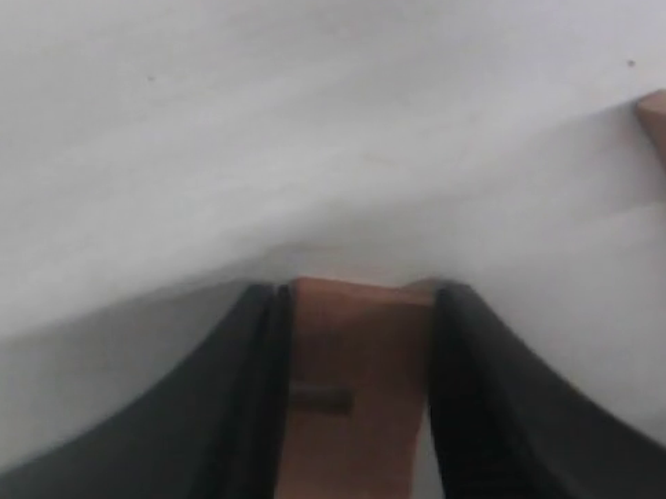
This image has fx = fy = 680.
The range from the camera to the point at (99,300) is 12.4 cm.
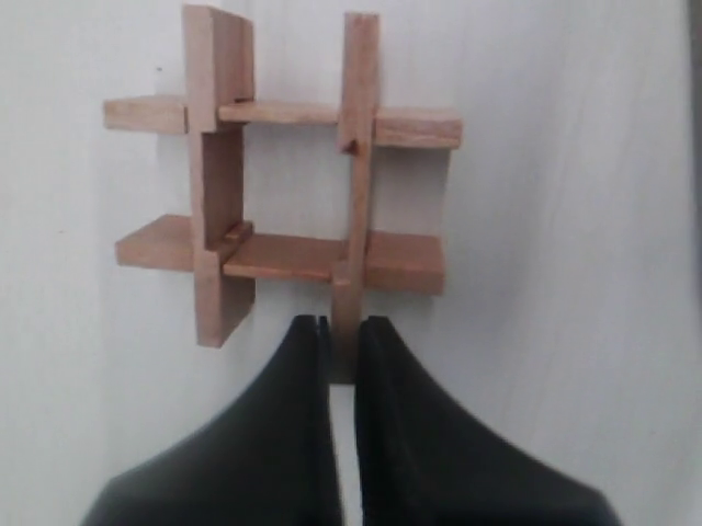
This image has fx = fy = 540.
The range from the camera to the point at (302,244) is 13.4 cm.
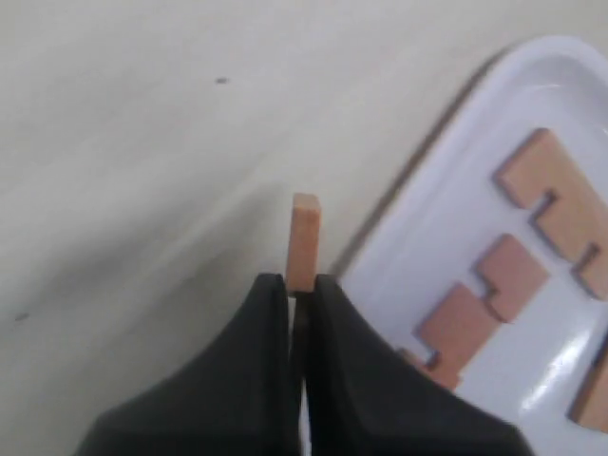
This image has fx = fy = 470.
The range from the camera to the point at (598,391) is 19.5 cm.
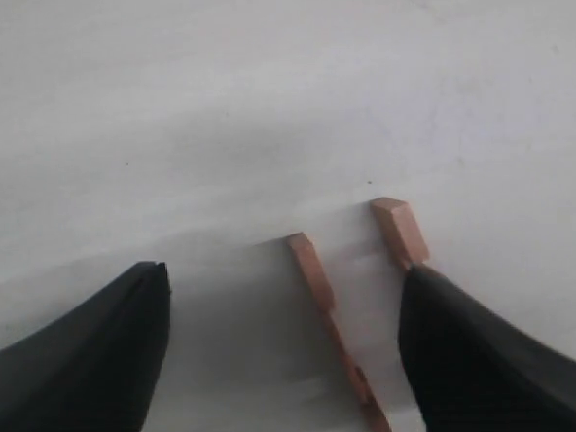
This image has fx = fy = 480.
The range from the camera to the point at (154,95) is 15.5 cm.
